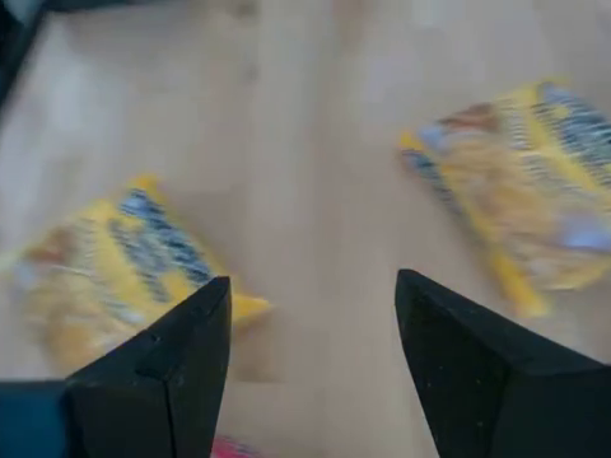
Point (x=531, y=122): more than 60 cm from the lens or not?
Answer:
no
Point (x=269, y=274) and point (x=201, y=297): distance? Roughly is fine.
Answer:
17 cm
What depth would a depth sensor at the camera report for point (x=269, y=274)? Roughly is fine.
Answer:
26 cm
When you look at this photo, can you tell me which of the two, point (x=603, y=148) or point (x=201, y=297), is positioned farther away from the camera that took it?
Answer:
point (x=603, y=148)
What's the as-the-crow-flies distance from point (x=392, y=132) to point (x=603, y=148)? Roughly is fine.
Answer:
12 cm
